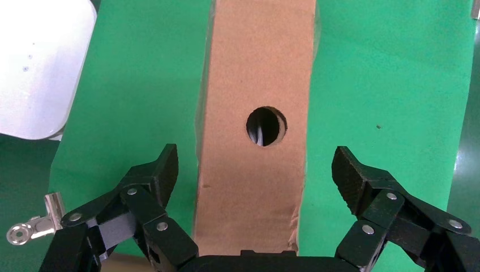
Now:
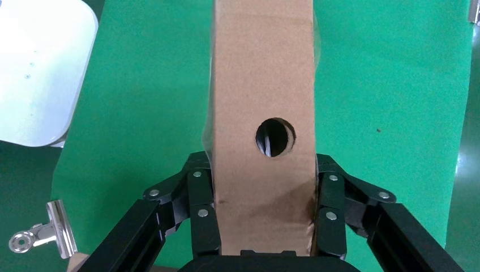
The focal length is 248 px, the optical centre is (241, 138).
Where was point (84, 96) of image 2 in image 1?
[82, 89]
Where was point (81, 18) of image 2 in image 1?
[79, 11]
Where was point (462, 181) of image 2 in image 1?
[460, 179]
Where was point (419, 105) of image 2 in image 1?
[419, 101]
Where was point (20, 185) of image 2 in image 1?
[19, 177]
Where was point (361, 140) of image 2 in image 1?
[360, 137]
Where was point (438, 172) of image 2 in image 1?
[437, 170]
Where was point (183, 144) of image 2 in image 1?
[181, 138]
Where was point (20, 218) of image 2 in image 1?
[18, 210]
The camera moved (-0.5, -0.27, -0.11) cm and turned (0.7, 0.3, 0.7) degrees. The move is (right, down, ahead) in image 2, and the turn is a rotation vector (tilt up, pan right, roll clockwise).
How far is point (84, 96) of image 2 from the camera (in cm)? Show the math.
In image 1: (82, 89)
Lens distortion: small
With the camera's turn undone = (82, 89) rotated by (-0.7, -0.3, -0.7) degrees = (80, 94)
Disparity in x = 80 − 84 = -4 px, too small to triangulate
Depth ≈ 33.6 cm
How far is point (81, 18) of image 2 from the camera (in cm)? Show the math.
In image 1: (79, 11)
Lens distortion: small
With the camera's turn undone = (79, 11) rotated by (-0.7, -0.3, -0.7) degrees = (77, 16)
Disparity in x = 77 − 81 = -4 px, too small to triangulate
Depth ≈ 36.8 cm
